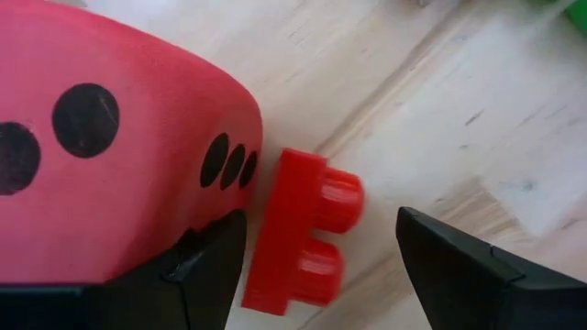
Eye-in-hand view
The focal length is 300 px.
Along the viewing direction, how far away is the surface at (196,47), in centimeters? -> 15 cm
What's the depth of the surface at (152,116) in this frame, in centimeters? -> 6 cm
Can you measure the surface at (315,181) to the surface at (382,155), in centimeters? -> 5 cm
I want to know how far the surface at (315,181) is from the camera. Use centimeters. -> 11 cm
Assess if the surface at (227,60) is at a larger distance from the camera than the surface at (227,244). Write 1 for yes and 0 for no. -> 1
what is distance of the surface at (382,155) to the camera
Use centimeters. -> 14 cm
